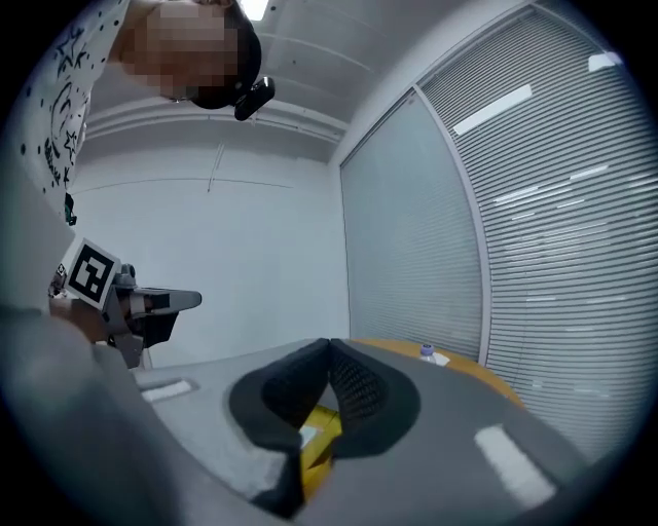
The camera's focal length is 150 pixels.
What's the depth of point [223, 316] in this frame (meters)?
1.200

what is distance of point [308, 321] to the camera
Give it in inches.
60.2

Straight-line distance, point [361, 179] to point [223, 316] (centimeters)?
178.3

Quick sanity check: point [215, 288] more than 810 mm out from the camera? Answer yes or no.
yes

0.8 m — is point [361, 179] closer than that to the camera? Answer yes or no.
no

